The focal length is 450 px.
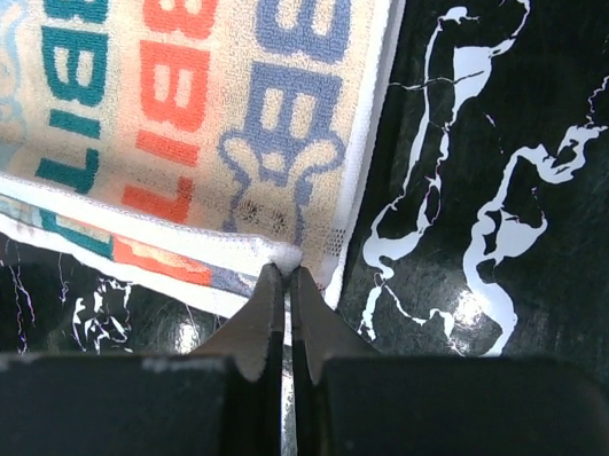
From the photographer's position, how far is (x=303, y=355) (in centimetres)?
8.0

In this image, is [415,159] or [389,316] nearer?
[415,159]

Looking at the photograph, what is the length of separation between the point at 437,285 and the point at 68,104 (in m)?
0.200

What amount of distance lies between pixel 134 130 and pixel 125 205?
37mm

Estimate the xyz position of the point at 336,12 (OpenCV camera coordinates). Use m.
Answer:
(0.012, -0.079, 0.162)

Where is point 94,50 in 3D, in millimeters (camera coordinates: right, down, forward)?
(-101, -85, 211)

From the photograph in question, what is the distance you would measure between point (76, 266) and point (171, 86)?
0.468 ft

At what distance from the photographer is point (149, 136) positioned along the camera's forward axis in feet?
0.686

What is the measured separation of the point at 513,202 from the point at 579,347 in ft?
0.195

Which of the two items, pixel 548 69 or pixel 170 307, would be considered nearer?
pixel 548 69

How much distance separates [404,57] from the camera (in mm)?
165

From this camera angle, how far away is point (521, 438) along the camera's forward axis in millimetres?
31

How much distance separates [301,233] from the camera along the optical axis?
0.618 ft

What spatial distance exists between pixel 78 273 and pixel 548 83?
0.876ft

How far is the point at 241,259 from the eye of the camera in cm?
15.2

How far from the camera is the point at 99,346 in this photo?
0.938ft

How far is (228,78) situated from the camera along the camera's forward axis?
18.5cm

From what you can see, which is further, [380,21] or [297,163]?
[297,163]

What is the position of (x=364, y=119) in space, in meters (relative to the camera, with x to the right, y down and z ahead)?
(0.022, -0.041, 0.168)

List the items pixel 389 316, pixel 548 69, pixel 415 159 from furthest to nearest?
pixel 389 316, pixel 415 159, pixel 548 69

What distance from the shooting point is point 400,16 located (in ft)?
0.528

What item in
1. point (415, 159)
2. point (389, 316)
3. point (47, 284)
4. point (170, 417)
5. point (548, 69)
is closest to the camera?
point (170, 417)

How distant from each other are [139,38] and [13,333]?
25.2 centimetres
